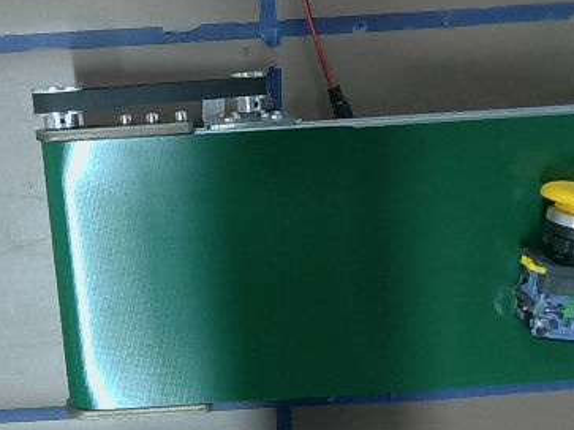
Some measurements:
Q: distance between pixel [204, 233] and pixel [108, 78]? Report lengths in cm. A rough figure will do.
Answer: 12 centimetres.
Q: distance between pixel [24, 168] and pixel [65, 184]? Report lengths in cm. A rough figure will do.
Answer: 8 centimetres.
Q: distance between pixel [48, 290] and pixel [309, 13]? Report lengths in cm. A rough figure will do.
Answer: 23 centimetres.
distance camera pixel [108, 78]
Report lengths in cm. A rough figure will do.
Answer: 43 centimetres.
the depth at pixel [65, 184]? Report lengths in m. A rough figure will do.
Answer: 0.37 metres.
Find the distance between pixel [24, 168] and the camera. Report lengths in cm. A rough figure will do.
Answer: 43 centimetres.
